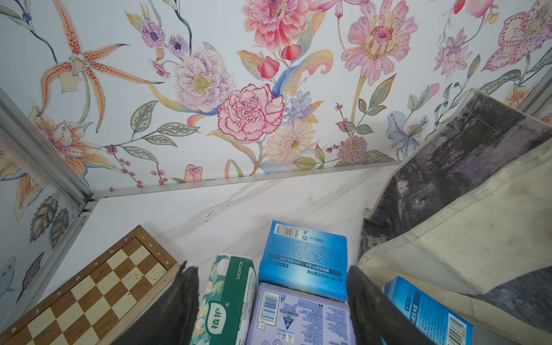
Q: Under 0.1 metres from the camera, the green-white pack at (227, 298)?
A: No
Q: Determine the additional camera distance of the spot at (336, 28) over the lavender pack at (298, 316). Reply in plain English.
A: by 0.112 metres
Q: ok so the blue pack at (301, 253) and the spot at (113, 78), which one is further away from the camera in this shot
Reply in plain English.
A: The spot at (113, 78) is the farther one.
